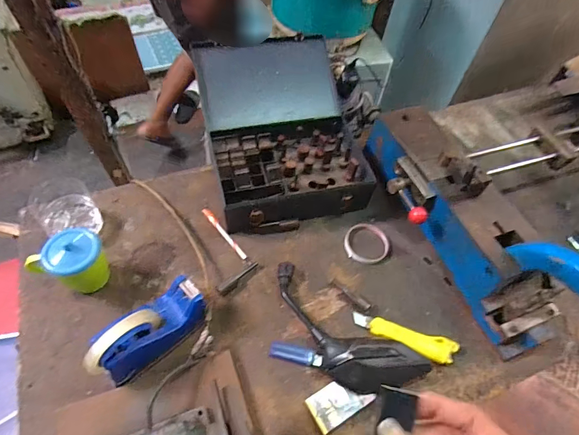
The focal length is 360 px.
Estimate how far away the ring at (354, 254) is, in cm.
68.9
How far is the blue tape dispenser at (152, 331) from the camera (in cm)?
50.3
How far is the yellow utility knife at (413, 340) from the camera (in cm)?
58.4
